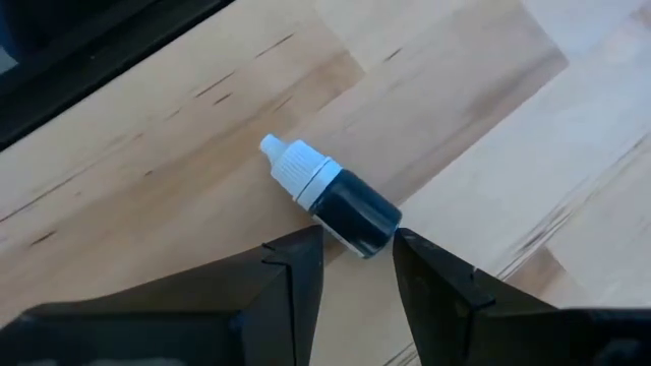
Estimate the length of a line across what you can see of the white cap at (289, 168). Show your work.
Actual size ≈ 1.3 cm
Endpoints: (279, 182), (308, 146)
Apparent size = √((308 - 279)² + (182 - 146)²) = 46 px
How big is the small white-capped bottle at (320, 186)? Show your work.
Actual size ≈ 4.9 cm
Endpoints: (262, 141), (389, 240)
Apparent size = √((389 - 262)² + (240 - 141)²) = 161 px
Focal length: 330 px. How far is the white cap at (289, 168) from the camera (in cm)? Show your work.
Depth = focal length · actual size / apparent size = 330 · 1.3 / 46 = 9.3 cm
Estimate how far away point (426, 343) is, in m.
0.079
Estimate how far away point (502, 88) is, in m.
0.119
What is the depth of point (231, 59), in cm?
10.7
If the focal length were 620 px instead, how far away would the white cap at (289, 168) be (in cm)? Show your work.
Depth = focal length · actual size / apparent size = 620 · 1.3 / 46 = 17.5 cm
